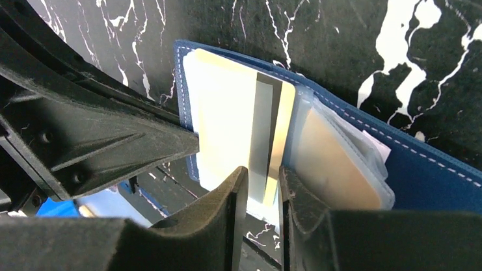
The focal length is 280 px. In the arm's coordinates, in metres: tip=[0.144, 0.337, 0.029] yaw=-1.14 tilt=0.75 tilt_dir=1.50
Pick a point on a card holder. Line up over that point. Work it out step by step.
Card holder: at (435, 184)
Spot straight below the gripper: (265, 169)
Error right in the image ≈ 0.077 m
Error up in the image ≈ 0.025 m (as if seen from straight overhead; perspective puts the point's pixel below the landing spot)
Image right, in the arm's axes = (cos(yaw), sin(yaw)) = (cos(-1.14), sin(-1.14)) = (0.418, -0.909)
Image up, in the arm's axes = (-sin(yaw), cos(yaw)) = (0.909, 0.418)
Move = error right · image right + error up · image up = 0.077 · (0.418, -0.909) + 0.025 · (0.909, 0.418) = (0.055, -0.060) m
Goal = tip + move = (0.144, 0.337) + (0.055, -0.060) = (0.199, 0.277) m
Length of the move = √(0.055² + (-0.060)²) = 0.081 m
Lined up before moving (within 0.02 m)? 0.081 ≥ 0.02, so no
